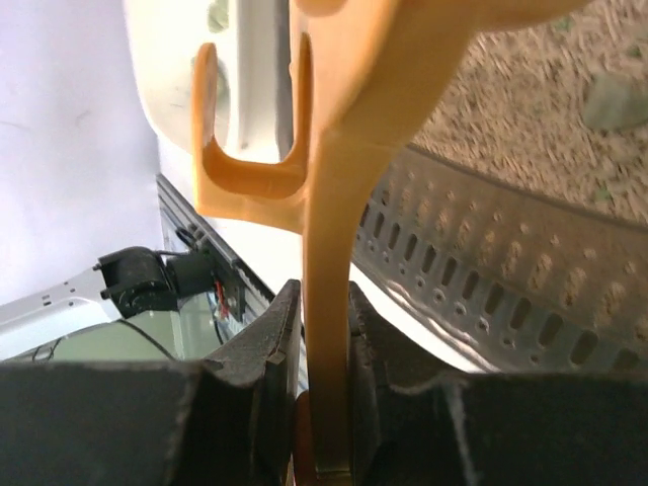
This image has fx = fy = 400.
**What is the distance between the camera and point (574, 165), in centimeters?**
15 cm.

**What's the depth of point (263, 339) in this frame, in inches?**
4 in.

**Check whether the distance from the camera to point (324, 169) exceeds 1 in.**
Yes.

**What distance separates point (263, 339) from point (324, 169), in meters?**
0.04 m.

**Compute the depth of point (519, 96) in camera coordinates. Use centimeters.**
17 cm.

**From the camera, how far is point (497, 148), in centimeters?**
18 cm.

